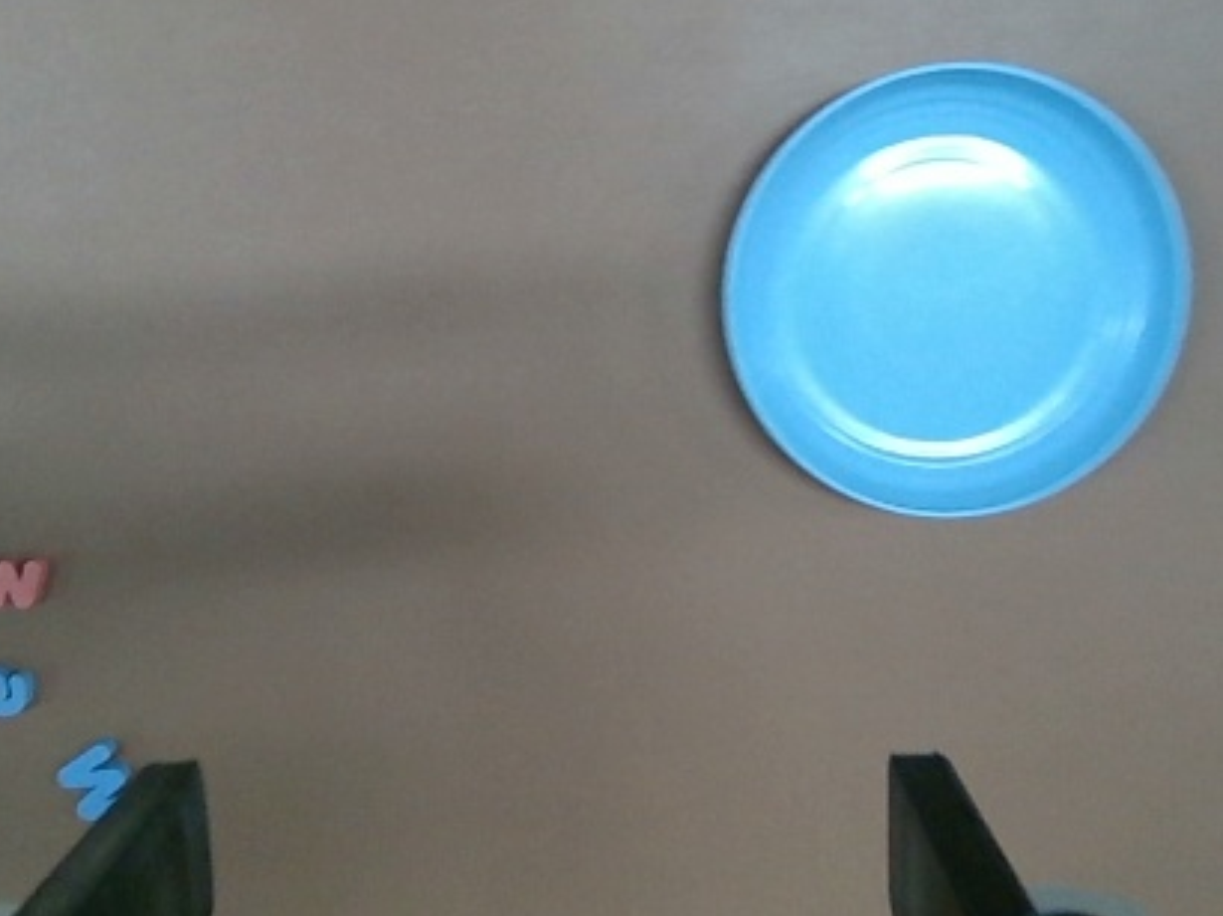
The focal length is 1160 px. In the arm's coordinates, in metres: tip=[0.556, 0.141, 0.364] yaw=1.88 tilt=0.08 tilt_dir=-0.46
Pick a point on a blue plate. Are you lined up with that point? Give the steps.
Blue plate: at (956, 296)
Where the gripper would land: (638, 347)
Gap right in the picture: about 0.142 m
Gap up in the picture: about 0.022 m
Picture right, in the arm's axes = (cos(yaw), sin(yaw)) = (cos(1.88), sin(1.88)) = (-0.304, 0.953)
Picture up, in the arm's axes = (-sin(yaw), cos(yaw)) = (-0.953, -0.304)
Move = gap right * picture right + gap up * picture up = 0.142 * (-0.304, 0.953) + 0.022 * (-0.953, -0.304) = (-0.064, 0.129) m
New position = tip + move = (0.556, 0.141) + (-0.064, 0.129) = (0.492, 0.270) m
Distance to move = sqrt((-0.064)^2 + 0.129^2) = 0.144 m
Lined up (within 0.02 m)? 0.144 >= 0.02, so no
